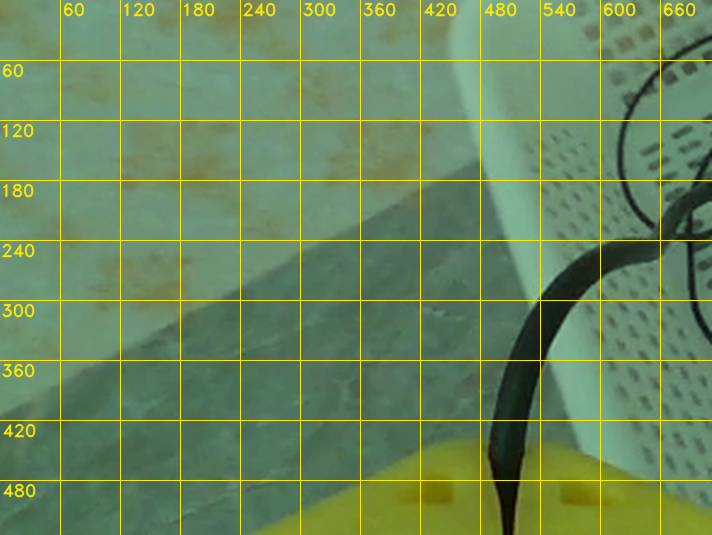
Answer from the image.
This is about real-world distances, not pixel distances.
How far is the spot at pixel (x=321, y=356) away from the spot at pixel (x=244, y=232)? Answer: around 3.0 inches
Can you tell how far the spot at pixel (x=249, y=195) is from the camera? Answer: around 19.0 inches
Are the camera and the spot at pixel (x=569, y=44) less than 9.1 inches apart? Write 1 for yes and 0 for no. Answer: 0
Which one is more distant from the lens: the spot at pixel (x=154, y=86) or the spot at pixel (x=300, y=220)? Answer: the spot at pixel (x=300, y=220)
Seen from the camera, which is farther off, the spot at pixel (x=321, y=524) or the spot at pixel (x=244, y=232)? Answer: the spot at pixel (x=244, y=232)
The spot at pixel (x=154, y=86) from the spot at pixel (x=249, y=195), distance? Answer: around 3.3 inches
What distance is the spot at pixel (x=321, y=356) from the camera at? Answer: around 19.0 inches
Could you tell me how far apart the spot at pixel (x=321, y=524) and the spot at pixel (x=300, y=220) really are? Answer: around 16.8 inches
